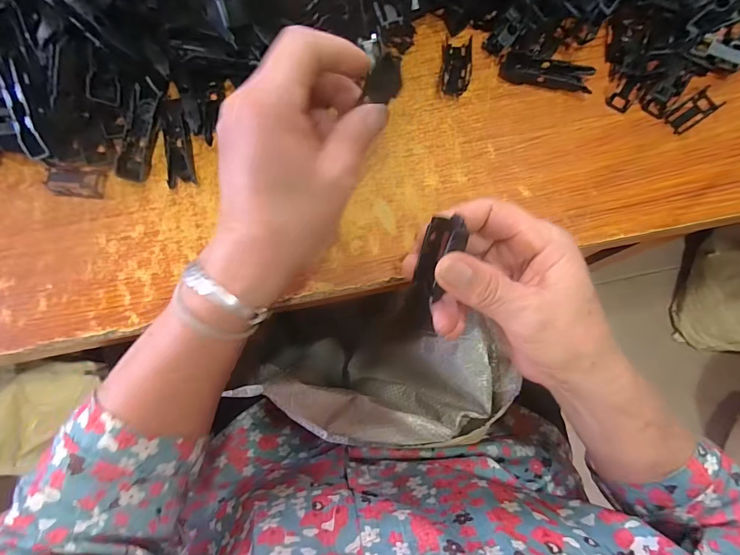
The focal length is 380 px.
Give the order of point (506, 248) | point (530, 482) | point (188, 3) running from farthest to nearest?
1. point (530, 482)
2. point (188, 3)
3. point (506, 248)

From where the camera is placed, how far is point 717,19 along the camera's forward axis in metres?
0.272

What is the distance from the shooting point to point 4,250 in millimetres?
304

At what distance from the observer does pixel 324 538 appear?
0.228 meters

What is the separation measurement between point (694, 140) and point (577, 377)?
0.221m

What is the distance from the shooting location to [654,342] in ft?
2.747

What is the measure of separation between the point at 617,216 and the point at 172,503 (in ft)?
1.176

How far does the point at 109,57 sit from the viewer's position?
11.41 inches

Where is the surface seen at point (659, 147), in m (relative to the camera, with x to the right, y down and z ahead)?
(0.221, -0.098, 0.285)

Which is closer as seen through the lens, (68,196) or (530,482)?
(68,196)

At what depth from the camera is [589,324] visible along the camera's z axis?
7.73 inches

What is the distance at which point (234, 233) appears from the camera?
0.660 ft

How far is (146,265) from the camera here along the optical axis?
29.2cm

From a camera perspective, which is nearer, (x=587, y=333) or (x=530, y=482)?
(x=587, y=333)

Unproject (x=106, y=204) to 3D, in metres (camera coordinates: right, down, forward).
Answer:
(-0.196, -0.054, 0.303)

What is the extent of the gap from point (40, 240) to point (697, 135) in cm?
50.2

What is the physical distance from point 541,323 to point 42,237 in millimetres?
354

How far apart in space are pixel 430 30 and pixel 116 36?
0.229 metres

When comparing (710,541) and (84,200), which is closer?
(710,541)

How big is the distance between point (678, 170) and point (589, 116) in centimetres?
7.7

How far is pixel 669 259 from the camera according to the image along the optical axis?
844mm

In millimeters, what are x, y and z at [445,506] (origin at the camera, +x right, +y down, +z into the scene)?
(53, 158, 254)

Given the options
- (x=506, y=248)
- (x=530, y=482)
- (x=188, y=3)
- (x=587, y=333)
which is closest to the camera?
(x=587, y=333)
